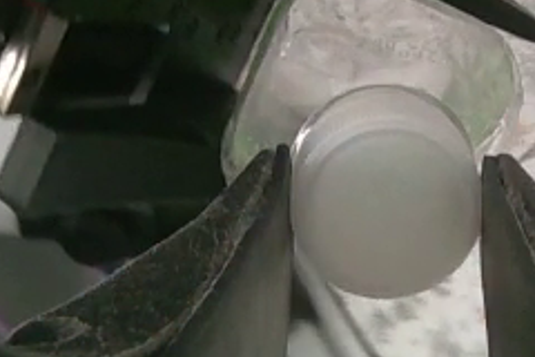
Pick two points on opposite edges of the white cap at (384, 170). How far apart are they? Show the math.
Actual size ≈ 3.5 cm
Edge pixels: (384, 85), (384, 297)
Size in pixels = 297 - 85 = 212 px
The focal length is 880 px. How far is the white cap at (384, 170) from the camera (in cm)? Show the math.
Distance = focal length · actual size / size in pixels = 880 · 3.5 / 212 = 14.5 cm
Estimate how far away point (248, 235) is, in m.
0.103
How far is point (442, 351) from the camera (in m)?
0.447
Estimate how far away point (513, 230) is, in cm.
10.9
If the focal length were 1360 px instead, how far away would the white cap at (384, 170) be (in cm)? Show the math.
Distance = focal length · actual size / size in pixels = 1360 · 3.5 / 212 = 22.5 cm
